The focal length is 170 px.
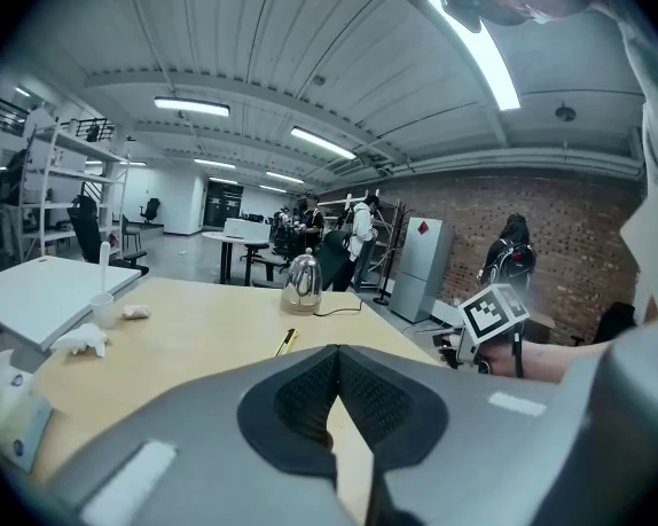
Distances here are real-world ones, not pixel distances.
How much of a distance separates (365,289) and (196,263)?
3.504 m

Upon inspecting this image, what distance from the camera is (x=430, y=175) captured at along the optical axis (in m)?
2.642

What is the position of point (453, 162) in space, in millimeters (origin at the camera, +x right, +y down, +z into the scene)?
(1813, -1483, 1975)

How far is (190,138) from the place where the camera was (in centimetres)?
284.4

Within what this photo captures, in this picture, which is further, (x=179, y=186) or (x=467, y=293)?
(x=179, y=186)

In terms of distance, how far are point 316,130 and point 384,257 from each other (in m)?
2.746

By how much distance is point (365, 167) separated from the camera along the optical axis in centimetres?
340.2

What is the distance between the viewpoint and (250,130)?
283.5cm

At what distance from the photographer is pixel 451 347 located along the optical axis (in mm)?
230

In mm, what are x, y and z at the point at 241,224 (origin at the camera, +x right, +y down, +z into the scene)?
(-1222, -541, 2239)

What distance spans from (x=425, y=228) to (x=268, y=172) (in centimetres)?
434.5

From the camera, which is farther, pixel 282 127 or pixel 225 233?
pixel 282 127

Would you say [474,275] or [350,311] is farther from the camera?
[474,275]

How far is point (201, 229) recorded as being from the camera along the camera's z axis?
5.067 m

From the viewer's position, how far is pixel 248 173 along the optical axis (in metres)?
4.540

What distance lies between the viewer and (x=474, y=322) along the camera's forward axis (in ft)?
0.655

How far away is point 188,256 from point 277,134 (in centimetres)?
323.6

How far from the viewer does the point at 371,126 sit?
2275 mm

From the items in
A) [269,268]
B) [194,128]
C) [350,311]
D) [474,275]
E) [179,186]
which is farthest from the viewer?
[179,186]

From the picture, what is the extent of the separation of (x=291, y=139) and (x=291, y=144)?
305mm

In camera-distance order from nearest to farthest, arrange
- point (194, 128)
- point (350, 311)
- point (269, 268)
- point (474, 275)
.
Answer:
point (350, 311) < point (269, 268) < point (474, 275) < point (194, 128)

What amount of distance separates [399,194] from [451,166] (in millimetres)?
1213

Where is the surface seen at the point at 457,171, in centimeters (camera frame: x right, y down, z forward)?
(207.8, -148.9, 219.7)
